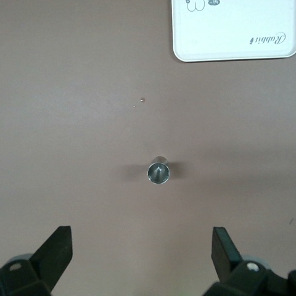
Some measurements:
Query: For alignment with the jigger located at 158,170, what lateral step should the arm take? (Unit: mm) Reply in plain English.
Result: Lining my fingers up with the jigger located at 158,170 takes a sideways move of 13 mm right.
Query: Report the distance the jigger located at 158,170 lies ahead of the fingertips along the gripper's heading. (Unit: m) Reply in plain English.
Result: In the pointing direction, the distance still to close between the jaws and the jigger located at 158,170 is 0.354 m.
